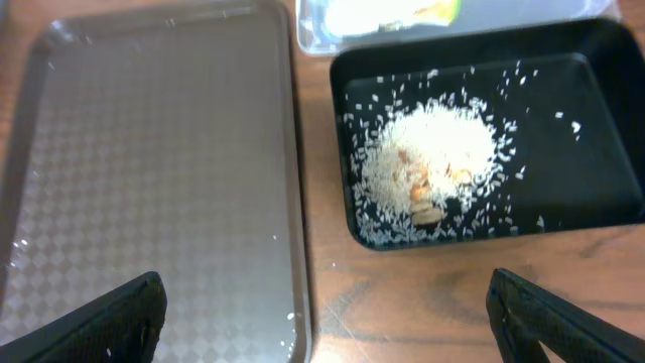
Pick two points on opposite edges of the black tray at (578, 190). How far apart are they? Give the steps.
True size ≈ 18.5 cm
Opposite edges: (483, 33), (505, 234)
Size in pixels = sqrt((505 - 483)^2 + (234 - 33)^2) = 202 px
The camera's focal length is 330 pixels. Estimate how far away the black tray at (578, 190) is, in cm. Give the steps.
Depth = focal length * true size / size in pixels = 330 * 18.5 / 202 = 30.2 cm
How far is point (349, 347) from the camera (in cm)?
27.3
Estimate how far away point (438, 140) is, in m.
0.307
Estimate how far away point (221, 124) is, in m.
0.337
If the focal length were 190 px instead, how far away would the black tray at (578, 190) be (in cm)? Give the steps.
Depth = focal length * true size / size in pixels = 190 * 18.5 / 202 = 17.4 cm
